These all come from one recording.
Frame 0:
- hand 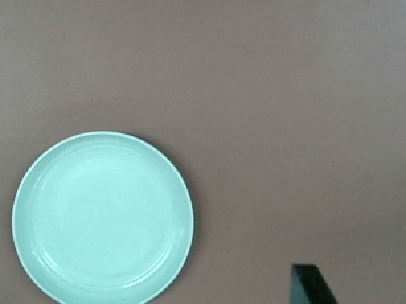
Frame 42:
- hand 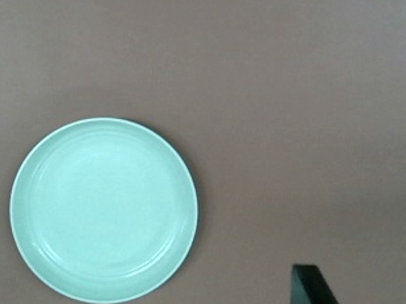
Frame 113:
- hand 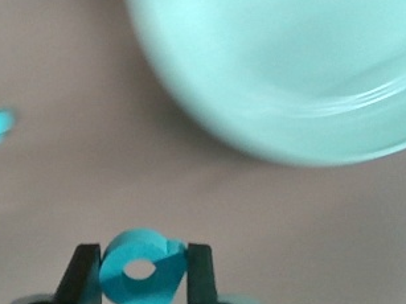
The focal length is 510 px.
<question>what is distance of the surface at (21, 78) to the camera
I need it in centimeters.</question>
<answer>20.9</answer>
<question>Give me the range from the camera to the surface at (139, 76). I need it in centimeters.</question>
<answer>22.2</answer>
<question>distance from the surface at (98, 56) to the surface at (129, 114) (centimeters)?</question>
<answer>3.0</answer>
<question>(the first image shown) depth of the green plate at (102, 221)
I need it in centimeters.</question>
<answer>58.8</answer>
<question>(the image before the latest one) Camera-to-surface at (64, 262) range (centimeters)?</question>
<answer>57.0</answer>
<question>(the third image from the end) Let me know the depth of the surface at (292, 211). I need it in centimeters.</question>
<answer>59.9</answer>
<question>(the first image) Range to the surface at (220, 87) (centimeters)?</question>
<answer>58.2</answer>
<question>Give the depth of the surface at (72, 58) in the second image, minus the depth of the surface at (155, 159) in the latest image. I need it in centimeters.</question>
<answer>30.6</answer>
